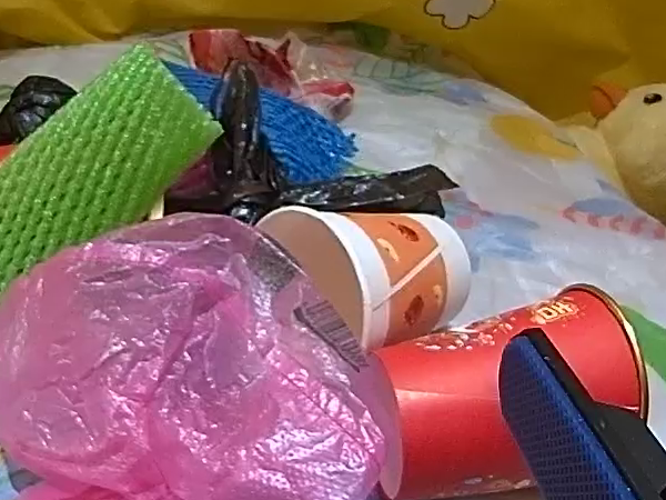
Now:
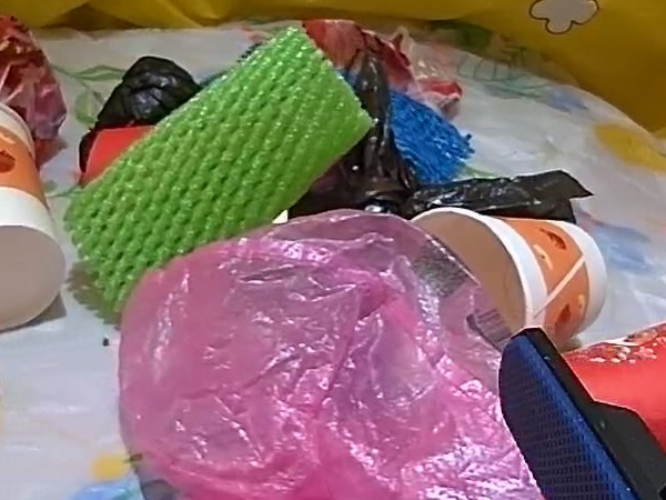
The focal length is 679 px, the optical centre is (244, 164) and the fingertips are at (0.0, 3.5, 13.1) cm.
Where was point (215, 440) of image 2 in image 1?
[57, 428]
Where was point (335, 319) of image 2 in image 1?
[167, 315]
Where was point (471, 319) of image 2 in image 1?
[298, 311]
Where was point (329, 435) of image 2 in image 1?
[159, 421]
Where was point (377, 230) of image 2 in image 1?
[215, 231]
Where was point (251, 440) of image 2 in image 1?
[87, 427]
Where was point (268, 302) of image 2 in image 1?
[106, 301]
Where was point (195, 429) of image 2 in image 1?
[40, 418]
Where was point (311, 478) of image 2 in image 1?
[141, 461]
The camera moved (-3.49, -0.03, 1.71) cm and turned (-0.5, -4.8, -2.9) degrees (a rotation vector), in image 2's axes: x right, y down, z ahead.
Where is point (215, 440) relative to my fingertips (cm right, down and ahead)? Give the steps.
Match in image 1: (57, 428)
Lens distortion: too large to triangulate
Depth by eye ≈ 16.7 cm
Right of the camera ≈ -0.7 cm
Down from the camera ≈ 7.2 cm
Offset = (right, down, depth) − fingertips = (-0.7, 7.2, 16.7) − (0.0, 3.5, 13.1) = (-0.7, 3.7, 3.6) cm
Between the fingers? no
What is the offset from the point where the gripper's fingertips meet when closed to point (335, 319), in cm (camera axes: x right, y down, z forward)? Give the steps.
Match in image 1: (167, 315)
Lens distortion: small
With the camera's turn undone = (167, 315) rotated by (0.5, 4.8, 2.9) degrees = (217, 305)
Parallax in x = 217 − 335 = -118 px
Pixels from centre = 217 − 244 = -27 px
Depth = (focal length × move right − pixels from centre × move ahead) / parallax = (679 × (-3.49) − (-27) × 1.71) / (-118) = (-2369.71 − (-46.17)) / (-118) = -2323.54 / (-118) = 19.7 cm
Right of the camera = (x − centre x) × depth / focal length = (335 − 244) × 19.7 / 679 = 2.6 cm
Down from the camera = (y − centre y) × depth / focal length = (319 − 164) × 19.7 / 679 = 4.5 cm
Offset = (right, down, depth) − fingertips = (2.6, 4.5, 19.7) − (0.0, 3.5, 13.1) = (2.6, 1.0, 6.6) cm
Between the fingers? no
